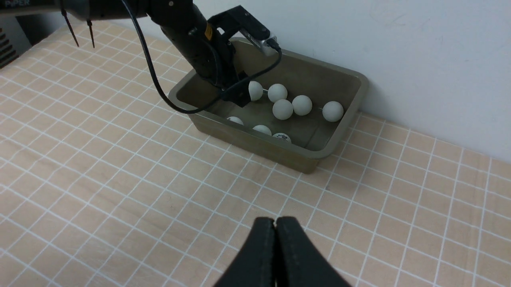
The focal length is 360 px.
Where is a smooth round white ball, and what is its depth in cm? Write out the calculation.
Location: (282, 107)
Edge pixels: (275, 102), (290, 117)
Apparent size = √((290 - 275)² + (117 - 102)²) = 21 px
True size ≈ 4.0 cm
Depth = focal length × true size / apparent size = 360 × 4.0 / 21 = 68.6 cm
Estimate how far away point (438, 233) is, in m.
0.555
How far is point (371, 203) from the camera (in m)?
0.590
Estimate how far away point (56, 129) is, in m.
0.710
